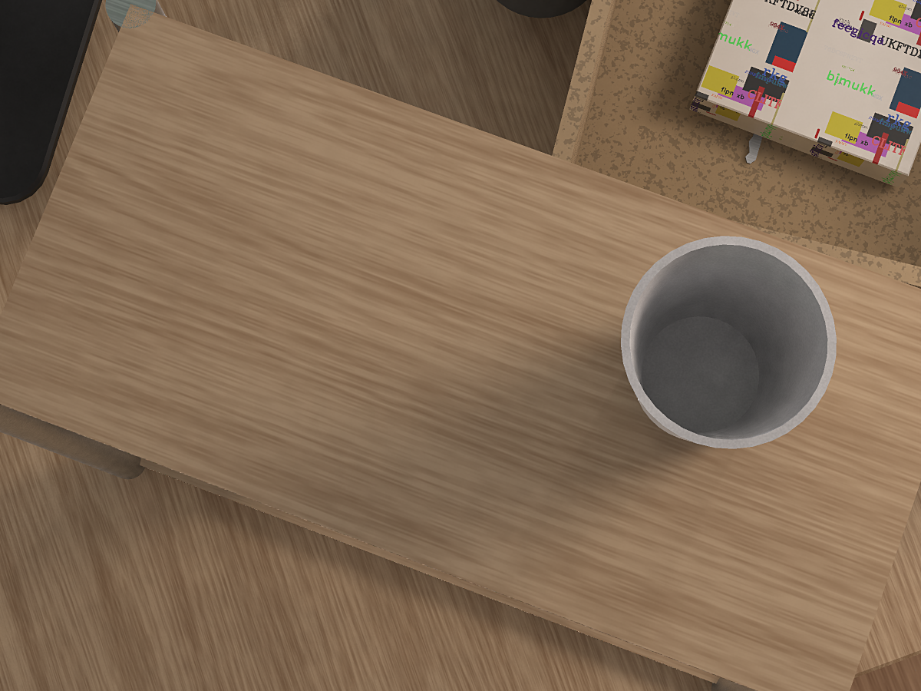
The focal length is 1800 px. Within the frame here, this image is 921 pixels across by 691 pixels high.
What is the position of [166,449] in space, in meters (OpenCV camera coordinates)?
(-0.114, 0.040, 0.695)

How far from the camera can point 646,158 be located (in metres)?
1.026

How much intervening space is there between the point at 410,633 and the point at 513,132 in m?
0.290

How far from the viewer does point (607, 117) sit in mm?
1030

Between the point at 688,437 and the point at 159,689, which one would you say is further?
the point at 159,689

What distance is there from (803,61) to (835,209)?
0.086 meters

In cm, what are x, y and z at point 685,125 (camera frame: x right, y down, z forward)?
(12.9, -12.6, 102.8)

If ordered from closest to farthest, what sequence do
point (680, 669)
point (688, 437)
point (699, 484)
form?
point (688, 437)
point (699, 484)
point (680, 669)

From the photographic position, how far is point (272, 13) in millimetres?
1046

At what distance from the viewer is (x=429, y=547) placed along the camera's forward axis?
68.7 centimetres

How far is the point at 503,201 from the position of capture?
70.7 cm

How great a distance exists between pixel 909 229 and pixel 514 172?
1.267 ft

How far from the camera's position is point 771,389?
66.8 centimetres

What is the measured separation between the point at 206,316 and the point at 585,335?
5.81 inches

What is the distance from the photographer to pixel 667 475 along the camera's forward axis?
690 millimetres

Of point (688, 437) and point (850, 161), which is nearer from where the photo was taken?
point (688, 437)

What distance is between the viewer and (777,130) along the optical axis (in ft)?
3.287
